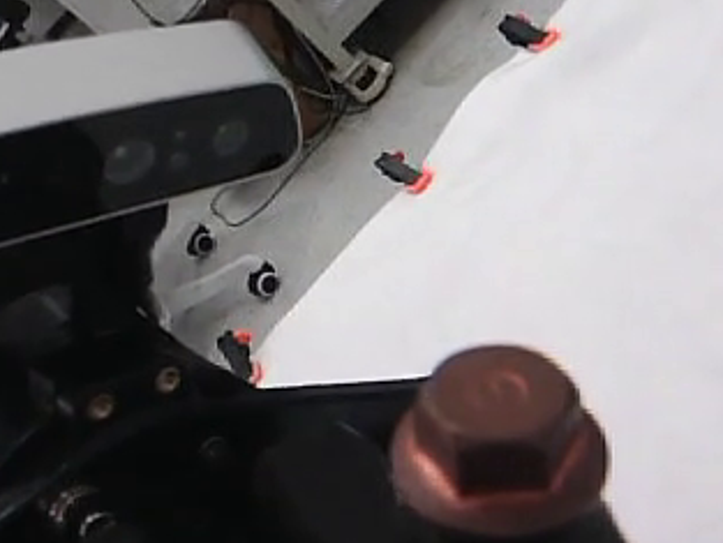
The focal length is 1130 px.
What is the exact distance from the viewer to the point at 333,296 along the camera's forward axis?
729 millimetres

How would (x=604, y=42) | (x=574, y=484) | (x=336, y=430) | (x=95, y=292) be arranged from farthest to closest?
1. (x=604, y=42)
2. (x=95, y=292)
3. (x=336, y=430)
4. (x=574, y=484)

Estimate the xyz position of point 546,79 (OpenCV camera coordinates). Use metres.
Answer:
(0.117, -0.122, 0.702)

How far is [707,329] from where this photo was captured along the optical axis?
1.624 ft

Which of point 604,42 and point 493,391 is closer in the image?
point 493,391

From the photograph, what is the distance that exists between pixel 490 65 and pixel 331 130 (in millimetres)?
459

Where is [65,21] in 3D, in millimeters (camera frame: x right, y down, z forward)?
(-832, -710, 3295)

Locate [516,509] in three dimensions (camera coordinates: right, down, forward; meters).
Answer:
(0.014, 0.022, 0.102)

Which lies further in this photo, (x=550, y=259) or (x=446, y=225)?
(x=446, y=225)

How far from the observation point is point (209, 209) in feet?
8.97

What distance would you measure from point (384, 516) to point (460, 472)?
0.06 m

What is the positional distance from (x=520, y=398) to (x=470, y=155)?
0.62 m

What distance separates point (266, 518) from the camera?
16.3cm

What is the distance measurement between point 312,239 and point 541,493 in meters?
2.21

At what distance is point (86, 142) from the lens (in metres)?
0.16

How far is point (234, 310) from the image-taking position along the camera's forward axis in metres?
2.33

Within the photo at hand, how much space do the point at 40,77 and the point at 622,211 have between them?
17.98 inches

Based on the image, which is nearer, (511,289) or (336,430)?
(336,430)

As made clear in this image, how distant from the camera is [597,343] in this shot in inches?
21.28

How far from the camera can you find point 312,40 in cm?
243.0

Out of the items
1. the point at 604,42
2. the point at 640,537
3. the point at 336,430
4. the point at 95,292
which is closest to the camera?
the point at 336,430

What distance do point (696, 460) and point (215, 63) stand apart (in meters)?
0.35

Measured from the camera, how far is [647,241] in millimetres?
554
